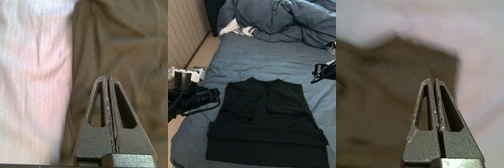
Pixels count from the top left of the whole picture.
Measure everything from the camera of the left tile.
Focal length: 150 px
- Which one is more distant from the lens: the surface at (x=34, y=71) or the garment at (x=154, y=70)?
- The garment at (x=154, y=70)
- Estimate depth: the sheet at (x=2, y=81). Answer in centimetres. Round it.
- 21 cm
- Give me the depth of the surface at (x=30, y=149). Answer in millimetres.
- 204 mm
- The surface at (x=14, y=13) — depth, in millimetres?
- 236 mm
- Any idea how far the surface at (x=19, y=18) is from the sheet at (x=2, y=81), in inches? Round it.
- 4 in
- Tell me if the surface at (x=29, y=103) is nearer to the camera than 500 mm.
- Yep
